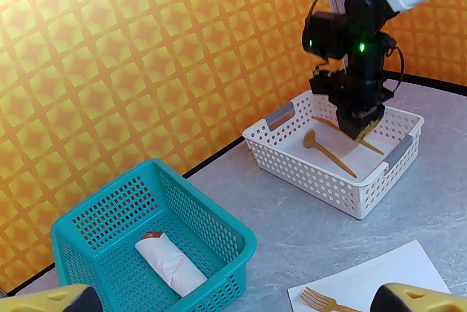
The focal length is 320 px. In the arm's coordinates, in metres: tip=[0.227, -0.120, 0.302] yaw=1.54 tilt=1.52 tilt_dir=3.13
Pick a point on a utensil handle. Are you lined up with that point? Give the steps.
Utensil handle: at (352, 311)
Spot straight below the gripper: below the picture
Offset right in the picture: about 0.076 m
Offset up in the picture: about 0.116 m
Picture right, in the arm's axes = (cos(yaw), sin(yaw)) = (cos(1.54), sin(1.54)) = (0.031, 1.000)
Picture up, in the arm's axes = (-sin(yaw), cos(yaw)) = (-1.000, 0.031)
Move = offset right * picture right + offset up * picture up = 0.076 * (0.031, 1.000) + 0.116 * (-1.000, 0.031) = (-0.114, 0.080) m
Goal = tip + move = (0.227, -0.120) + (-0.114, 0.080) = (0.113, -0.040) m
Distance to move = sqrt((-0.114)^2 + 0.080^2) = 0.139 m
Lined up (within 0.02 m)? 0.139 >= 0.02, so no
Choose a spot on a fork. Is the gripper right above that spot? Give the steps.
Fork: at (318, 301)
Spot straight below the gripper: below the picture
Offset right in the picture: about 0.039 m
Offset up in the picture: about 0.148 m
Picture right, in the arm's axes = (cos(yaw), sin(yaw)) = (cos(1.54), sin(1.54)) = (0.031, 1.000)
Picture up, in the arm's axes = (-sin(yaw), cos(yaw)) = (-1.000, 0.031)
Move = offset right * picture right + offset up * picture up = 0.039 * (0.031, 1.000) + 0.148 * (-1.000, 0.031) = (-0.147, 0.044) m
Goal = tip + move = (0.227, -0.120) + (-0.147, 0.044) = (0.080, -0.076) m
Distance to move = sqrt((-0.147)^2 + 0.044^2) = 0.153 m
Lined up (within 0.02 m)? 0.153 >= 0.02, so no
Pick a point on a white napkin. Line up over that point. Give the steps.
White napkin: at (176, 269)
Spot straight below the gripper: below the picture
Offset right in the picture: about -0.153 m
Offset up in the picture: about 0.238 m
Picture right, in the arm's axes = (cos(yaw), sin(yaw)) = (cos(1.54), sin(1.54)) = (0.031, 1.000)
Picture up, in the arm's axes = (-sin(yaw), cos(yaw)) = (-1.000, 0.031)
Move = offset right * picture right + offset up * picture up = -0.153 * (0.031, 1.000) + 0.238 * (-1.000, 0.031) = (-0.243, -0.146) m
Goal = tip + move = (0.227, -0.120) + (-0.243, -0.146) = (-0.016, -0.266) m
Distance to move = sqrt((-0.243)^2 + (-0.146)^2) = 0.283 m
Lined up before moving (within 0.02 m)? 0.283 >= 0.02, so no
